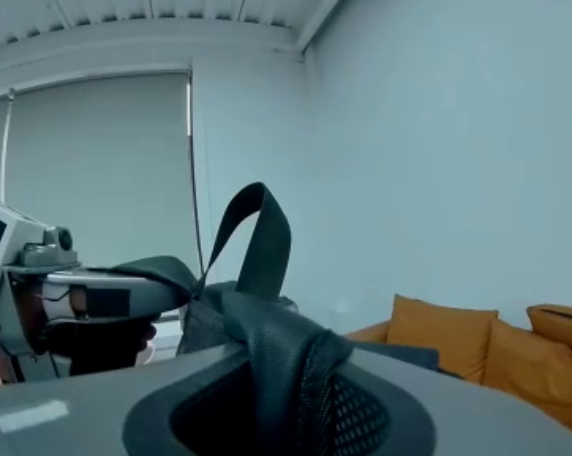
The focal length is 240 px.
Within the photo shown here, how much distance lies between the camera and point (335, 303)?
78.33 inches

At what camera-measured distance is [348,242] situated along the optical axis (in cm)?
180.3

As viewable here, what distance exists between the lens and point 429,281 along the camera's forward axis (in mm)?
1138

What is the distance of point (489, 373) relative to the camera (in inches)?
24.65

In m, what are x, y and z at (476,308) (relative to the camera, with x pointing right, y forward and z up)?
(0.861, 0.875, -0.364)

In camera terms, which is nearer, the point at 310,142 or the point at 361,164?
the point at 361,164

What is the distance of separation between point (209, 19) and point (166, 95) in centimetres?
78.4

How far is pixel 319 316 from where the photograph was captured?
202.8cm

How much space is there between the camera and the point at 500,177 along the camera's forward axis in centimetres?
75.6

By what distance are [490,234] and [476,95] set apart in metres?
0.60

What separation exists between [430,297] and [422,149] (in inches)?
31.07

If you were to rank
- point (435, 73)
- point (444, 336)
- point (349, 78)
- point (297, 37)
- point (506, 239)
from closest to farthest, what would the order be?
point (506, 239)
point (444, 336)
point (435, 73)
point (349, 78)
point (297, 37)

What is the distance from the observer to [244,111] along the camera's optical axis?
188.4cm

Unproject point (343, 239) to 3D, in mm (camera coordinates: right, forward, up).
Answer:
(458, 1861, -87)

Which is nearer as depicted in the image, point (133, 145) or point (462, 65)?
point (462, 65)

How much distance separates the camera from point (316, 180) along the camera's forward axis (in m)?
2.06

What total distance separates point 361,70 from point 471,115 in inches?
36.64

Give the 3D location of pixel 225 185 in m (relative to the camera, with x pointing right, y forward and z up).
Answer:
(-0.478, 1.833, 0.336)

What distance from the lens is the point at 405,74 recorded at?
44.47 inches

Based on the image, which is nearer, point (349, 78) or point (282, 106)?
point (349, 78)

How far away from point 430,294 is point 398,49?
140.2cm

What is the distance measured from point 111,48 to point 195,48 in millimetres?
760

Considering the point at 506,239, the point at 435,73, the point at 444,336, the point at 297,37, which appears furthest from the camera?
the point at 297,37
